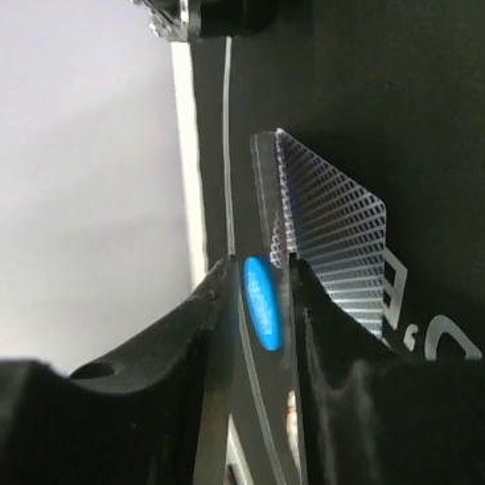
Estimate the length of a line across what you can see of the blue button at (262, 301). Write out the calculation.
Actual size ≈ 5.0 cm
Edge pixels: (253, 256), (272, 351)
Apparent size = √((272 − 253)² + (351 − 256)²) = 97 px
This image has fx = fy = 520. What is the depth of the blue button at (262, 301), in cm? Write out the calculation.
Distance from the camera = focal length × actual size ÷ apparent size = 520 × 5.0 ÷ 97 = 26.8 cm
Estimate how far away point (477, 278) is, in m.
0.11
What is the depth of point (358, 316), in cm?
16.8
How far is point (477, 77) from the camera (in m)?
0.10
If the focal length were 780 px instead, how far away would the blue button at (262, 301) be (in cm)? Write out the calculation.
Distance from the camera = focal length × actual size ÷ apparent size = 780 × 5.0 ÷ 97 = 40.2 cm
